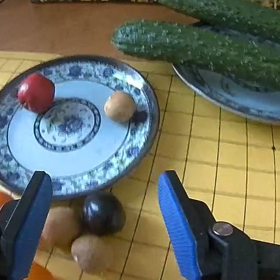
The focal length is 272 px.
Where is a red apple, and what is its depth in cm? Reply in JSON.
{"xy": [36, 92], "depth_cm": 21.6}
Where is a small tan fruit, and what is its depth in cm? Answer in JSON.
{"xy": [118, 105], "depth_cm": 20.3}
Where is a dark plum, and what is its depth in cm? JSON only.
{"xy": [103, 213], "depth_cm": 14.5}
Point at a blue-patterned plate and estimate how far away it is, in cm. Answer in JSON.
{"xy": [0, 137], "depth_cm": 21.6}
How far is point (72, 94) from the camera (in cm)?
24.4
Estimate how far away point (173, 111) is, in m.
0.223
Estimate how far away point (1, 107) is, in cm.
23.5
